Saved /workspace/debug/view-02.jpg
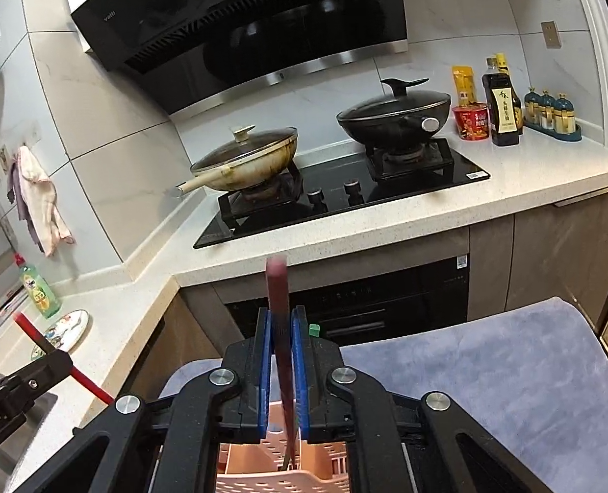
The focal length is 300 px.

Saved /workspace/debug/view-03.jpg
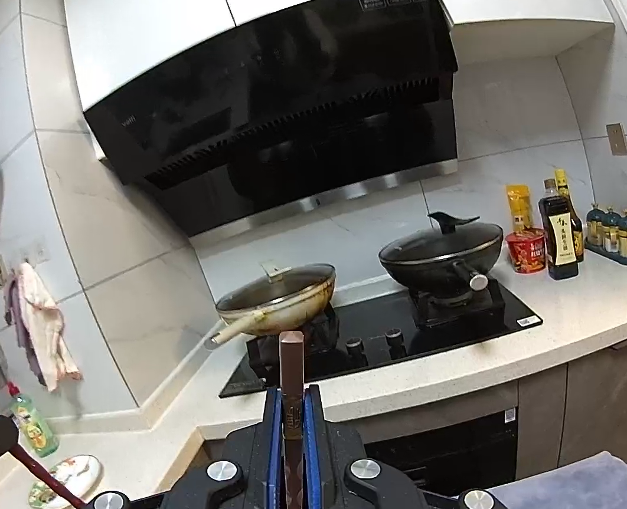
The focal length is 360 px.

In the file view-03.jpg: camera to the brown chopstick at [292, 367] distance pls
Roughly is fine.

The brown chopstick at [292, 367] sits about 112 mm away.

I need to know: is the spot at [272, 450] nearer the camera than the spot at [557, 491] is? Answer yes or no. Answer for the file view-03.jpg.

yes

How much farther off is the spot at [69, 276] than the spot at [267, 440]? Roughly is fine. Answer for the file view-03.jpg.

585 mm more distance.

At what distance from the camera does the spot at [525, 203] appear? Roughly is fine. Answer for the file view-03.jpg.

Its depth is about 1033 mm.

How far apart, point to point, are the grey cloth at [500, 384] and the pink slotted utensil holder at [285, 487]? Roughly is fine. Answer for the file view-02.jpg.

About 271 mm.

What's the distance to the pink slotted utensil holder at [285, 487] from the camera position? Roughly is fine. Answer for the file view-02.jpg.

Maybe 178 mm.

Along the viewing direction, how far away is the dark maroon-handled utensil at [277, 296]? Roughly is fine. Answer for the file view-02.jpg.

About 104 mm from the camera.

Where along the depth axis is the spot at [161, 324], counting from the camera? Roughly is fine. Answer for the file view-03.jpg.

Roughly 917 mm.

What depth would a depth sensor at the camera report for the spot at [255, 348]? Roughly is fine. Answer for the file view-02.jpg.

93 mm from the camera.

